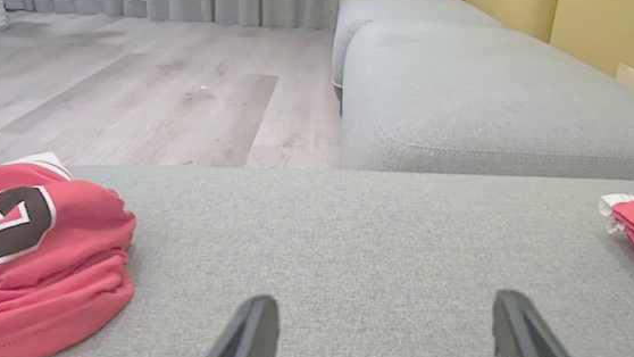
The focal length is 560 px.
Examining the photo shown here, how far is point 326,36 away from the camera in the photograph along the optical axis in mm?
3640

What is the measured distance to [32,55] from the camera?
2.753 meters

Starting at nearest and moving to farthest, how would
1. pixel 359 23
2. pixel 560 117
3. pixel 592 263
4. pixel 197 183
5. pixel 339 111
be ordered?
pixel 592 263 < pixel 197 183 < pixel 560 117 < pixel 359 23 < pixel 339 111

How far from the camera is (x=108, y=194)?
335 mm

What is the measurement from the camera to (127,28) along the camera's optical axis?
11.451ft

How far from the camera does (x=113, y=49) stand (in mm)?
2917

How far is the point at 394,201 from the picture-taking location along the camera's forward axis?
449 mm

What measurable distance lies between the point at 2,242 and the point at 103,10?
4000 millimetres

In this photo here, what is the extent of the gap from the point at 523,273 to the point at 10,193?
0.985ft

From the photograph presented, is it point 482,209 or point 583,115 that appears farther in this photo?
point 583,115

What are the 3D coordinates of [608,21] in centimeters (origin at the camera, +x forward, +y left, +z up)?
(131.9, -70.0, 38.1)

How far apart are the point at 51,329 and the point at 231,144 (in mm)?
1455

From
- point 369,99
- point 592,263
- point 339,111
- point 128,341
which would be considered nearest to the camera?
point 128,341

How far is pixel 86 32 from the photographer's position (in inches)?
131.20

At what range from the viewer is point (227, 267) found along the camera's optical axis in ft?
1.146

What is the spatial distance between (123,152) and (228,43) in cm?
172.4

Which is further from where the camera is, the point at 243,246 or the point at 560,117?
the point at 560,117

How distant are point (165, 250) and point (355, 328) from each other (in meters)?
0.145

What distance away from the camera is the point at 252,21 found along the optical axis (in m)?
3.920

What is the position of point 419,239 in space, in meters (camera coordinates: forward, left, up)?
(0.383, -0.072, -0.042)

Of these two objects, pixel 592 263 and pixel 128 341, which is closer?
pixel 128 341

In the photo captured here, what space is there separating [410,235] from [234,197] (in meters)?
0.151

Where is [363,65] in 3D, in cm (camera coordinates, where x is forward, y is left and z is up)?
(126.0, -10.4, 24.5)
